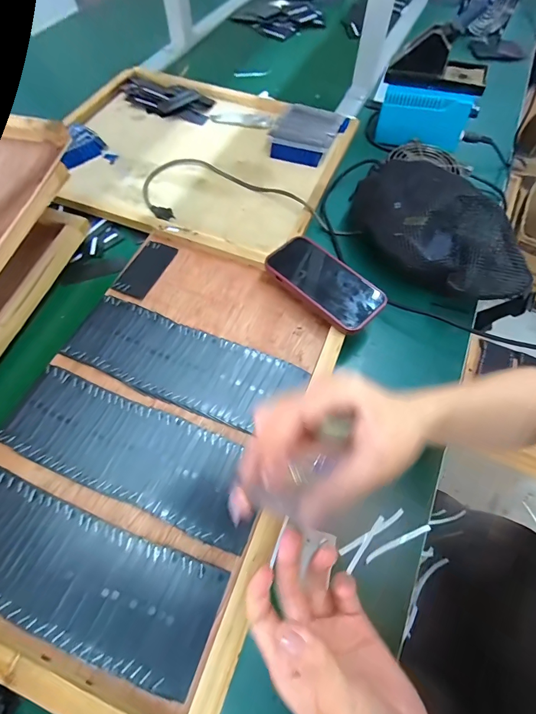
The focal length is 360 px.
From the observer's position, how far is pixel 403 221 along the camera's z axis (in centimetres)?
46.4

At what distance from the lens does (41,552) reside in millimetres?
320

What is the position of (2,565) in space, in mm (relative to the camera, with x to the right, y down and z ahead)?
(-235, 184, 316)

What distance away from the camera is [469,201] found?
42.4 centimetres

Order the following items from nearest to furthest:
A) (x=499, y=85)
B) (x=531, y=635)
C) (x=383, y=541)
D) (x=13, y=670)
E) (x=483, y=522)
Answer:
(x=13, y=670), (x=383, y=541), (x=531, y=635), (x=483, y=522), (x=499, y=85)

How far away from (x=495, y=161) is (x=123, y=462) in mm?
779

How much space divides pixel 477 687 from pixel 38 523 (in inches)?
19.46

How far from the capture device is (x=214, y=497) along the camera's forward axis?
1.140 ft

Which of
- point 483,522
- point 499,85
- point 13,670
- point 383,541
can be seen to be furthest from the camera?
point 499,85

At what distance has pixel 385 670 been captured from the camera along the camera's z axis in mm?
232

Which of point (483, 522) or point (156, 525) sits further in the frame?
point (483, 522)

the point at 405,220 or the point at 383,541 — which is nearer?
the point at 383,541

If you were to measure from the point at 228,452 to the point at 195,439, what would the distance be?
38mm

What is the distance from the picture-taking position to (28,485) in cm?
34.7

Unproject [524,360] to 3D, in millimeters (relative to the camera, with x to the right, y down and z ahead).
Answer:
(825, 10, 1148)

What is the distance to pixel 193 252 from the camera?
49.9 centimetres

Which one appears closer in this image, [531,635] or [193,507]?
[193,507]

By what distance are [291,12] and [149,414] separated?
1.196 metres

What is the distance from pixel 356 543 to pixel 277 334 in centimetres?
24.3

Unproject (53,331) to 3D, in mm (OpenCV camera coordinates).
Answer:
(-286, -34, 475)

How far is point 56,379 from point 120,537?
7.30 inches

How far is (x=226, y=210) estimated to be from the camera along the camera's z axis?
57.8 cm

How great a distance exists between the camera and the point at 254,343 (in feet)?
1.408
